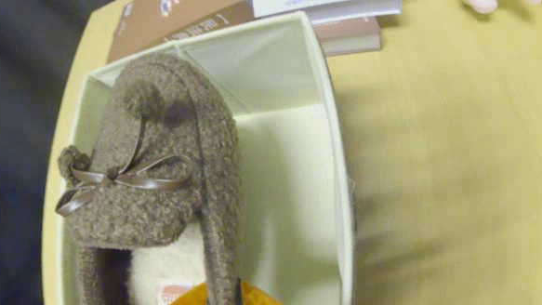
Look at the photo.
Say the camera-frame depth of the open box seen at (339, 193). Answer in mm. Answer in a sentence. In camera coordinates, the open box seen at (339, 193) has a depth of 138 mm.
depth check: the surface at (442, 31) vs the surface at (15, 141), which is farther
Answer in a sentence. Comparing the surface at (442, 31) with the surface at (15, 141), the object at greater depth is the surface at (15, 141).
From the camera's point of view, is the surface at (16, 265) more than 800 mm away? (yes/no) No
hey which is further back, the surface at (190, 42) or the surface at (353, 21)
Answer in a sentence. Measured from the camera, the farther of the surface at (190, 42) and the surface at (353, 21) is the surface at (353, 21).
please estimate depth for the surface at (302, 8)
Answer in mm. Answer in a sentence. In this image, the depth of the surface at (302, 8) is roughly 304 mm.
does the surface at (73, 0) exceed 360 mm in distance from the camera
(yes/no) Yes
